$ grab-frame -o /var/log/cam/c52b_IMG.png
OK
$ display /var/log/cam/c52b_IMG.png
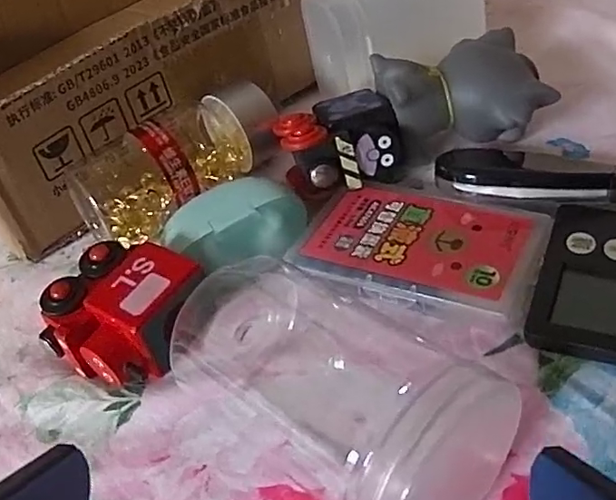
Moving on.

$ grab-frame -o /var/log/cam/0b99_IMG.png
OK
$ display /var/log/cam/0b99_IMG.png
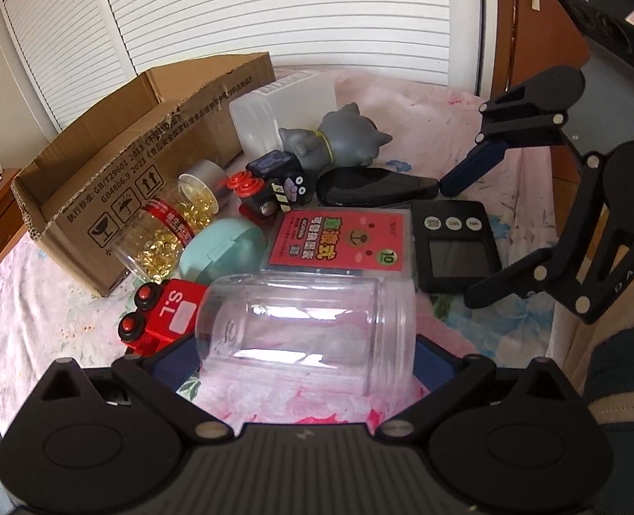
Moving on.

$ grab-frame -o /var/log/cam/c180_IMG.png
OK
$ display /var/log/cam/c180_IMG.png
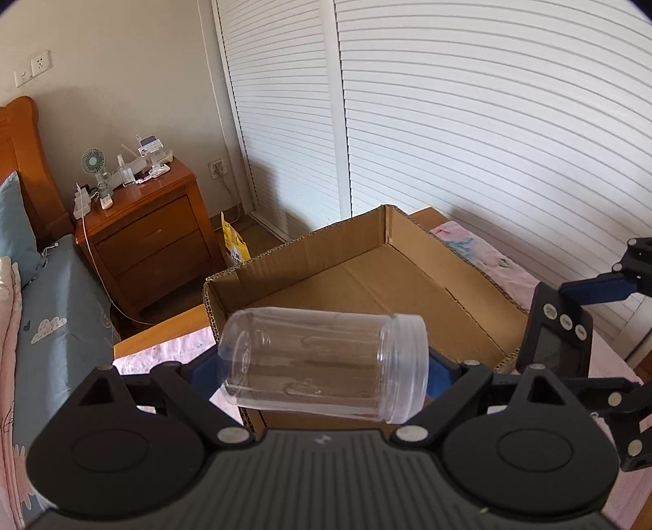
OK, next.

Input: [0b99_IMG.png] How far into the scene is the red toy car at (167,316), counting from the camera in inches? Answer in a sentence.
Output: The distance from the camera to the red toy car at (167,316) is 5.9 inches.
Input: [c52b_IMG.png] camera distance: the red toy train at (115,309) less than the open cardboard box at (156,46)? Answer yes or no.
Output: yes
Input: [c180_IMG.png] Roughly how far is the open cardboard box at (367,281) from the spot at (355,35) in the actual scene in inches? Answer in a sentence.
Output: The distance separating the open cardboard box at (367,281) and the spot at (355,35) is roughly 20.7 inches.
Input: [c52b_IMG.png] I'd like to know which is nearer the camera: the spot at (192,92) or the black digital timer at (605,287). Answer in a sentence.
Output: Depth-wise, of the spot at (192,92) and the black digital timer at (605,287), the nearer is the black digital timer at (605,287).
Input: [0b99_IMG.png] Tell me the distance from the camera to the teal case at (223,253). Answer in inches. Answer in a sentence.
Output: The estimated depth of the teal case at (223,253) from the camera is 7.0 inches.
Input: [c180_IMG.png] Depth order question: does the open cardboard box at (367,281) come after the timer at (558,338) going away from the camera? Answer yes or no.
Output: yes
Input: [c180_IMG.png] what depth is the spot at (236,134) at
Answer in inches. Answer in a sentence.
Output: The spot at (236,134) lies at roughly 50.4 inches from the camera.
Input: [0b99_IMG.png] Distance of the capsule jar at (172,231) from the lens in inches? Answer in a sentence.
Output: The range from the camera to the capsule jar at (172,231) is 7.2 inches.
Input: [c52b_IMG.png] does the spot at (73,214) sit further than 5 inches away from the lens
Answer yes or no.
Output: yes
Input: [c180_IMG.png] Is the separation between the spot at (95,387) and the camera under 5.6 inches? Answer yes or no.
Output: yes
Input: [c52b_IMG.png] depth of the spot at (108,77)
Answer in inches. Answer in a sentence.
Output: Relative to the camera, the spot at (108,77) sits at a depth of 10.9 inches.
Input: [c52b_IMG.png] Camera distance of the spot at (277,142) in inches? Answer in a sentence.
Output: Along the camera's viewing axis, the spot at (277,142) is 11.9 inches out.
